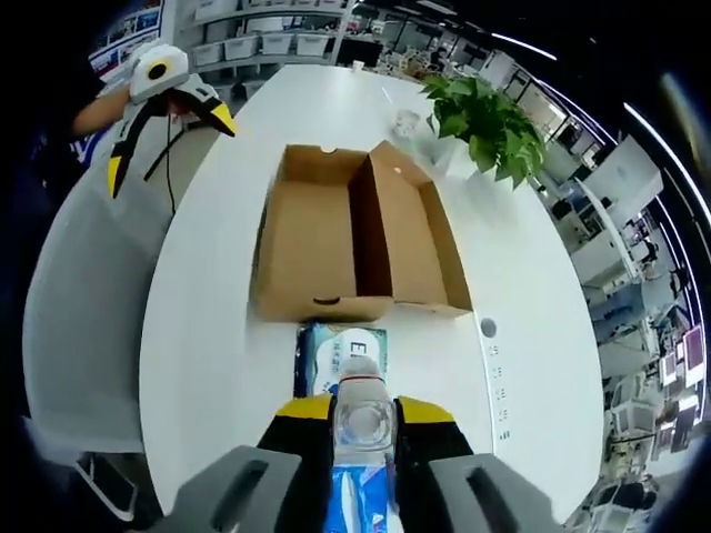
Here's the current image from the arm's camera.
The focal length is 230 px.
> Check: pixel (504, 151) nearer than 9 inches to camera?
no
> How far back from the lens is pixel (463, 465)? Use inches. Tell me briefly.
Depth: 1.9 inches.
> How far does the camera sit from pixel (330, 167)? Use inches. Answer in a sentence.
Pixel (330, 167) sits about 15.6 inches away.
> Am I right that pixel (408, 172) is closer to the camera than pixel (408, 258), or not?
no
